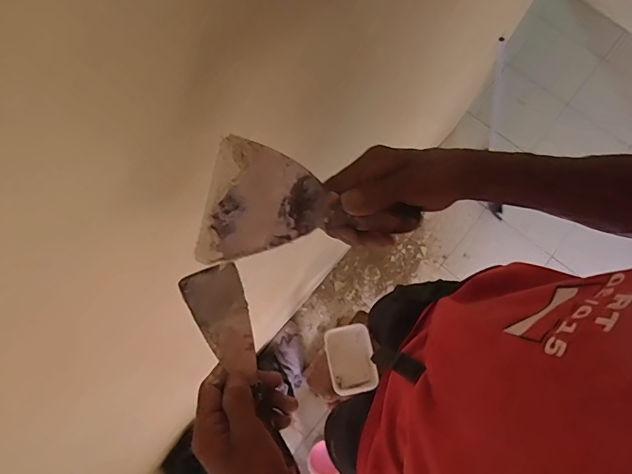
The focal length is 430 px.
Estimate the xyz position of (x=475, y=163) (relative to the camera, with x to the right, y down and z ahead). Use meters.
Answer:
(0.142, -0.065, 0.382)

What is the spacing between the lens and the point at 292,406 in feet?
1.23

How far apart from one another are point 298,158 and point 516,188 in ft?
7.39

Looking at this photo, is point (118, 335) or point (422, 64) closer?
point (118, 335)

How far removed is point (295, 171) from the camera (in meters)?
0.32

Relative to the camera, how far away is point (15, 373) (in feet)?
3.25

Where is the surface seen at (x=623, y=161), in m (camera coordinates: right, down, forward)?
(0.269, -0.066, 0.377)

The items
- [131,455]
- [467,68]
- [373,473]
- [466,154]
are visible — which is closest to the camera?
[466,154]

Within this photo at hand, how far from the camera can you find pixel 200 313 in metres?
0.37

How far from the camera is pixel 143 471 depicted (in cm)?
108.7

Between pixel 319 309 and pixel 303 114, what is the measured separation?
1.02 metres

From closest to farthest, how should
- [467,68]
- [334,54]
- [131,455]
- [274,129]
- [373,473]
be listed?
[373,473] < [131,455] < [467,68] < [334,54] < [274,129]

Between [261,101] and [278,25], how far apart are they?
47.2 centimetres

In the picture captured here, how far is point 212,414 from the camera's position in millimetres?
340

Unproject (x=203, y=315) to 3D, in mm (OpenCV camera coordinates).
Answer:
(-97, 68, 370)

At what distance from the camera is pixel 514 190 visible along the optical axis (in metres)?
0.40

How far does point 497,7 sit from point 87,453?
1.78m

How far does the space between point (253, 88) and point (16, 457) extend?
6.031 feet

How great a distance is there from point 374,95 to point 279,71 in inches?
19.74

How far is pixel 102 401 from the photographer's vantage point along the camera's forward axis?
109.4cm

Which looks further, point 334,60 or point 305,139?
point 305,139

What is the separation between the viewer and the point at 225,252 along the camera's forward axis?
1.067 ft

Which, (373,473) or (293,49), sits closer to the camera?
(373,473)
